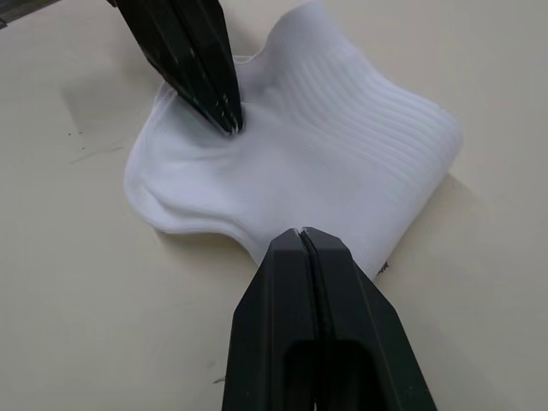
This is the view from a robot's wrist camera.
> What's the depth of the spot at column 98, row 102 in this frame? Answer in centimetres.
approximately 16.4 centimetres
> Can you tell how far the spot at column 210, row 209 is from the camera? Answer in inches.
approximately 4.6 inches
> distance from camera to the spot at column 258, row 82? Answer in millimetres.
approximately 147 millimetres
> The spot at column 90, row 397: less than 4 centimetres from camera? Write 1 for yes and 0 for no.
0
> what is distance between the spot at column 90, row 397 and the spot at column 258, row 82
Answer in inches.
approximately 5.1 inches
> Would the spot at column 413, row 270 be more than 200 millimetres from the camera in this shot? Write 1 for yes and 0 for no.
0
